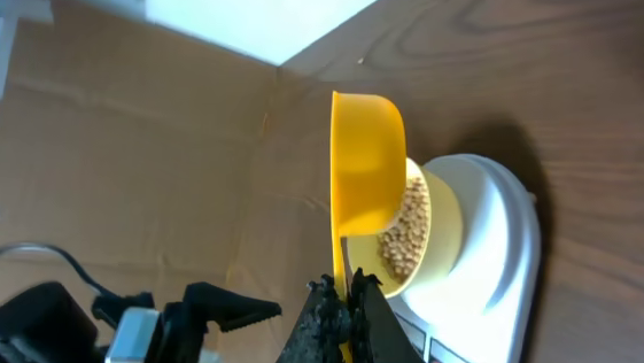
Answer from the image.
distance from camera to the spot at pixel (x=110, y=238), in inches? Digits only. 36.0
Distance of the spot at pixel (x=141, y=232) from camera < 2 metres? yes
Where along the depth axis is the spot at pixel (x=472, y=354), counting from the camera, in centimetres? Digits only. 27.9
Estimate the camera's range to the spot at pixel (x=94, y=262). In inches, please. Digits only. 35.7
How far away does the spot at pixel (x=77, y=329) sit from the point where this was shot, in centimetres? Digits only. 31.3
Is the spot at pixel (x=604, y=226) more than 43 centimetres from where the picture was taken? no
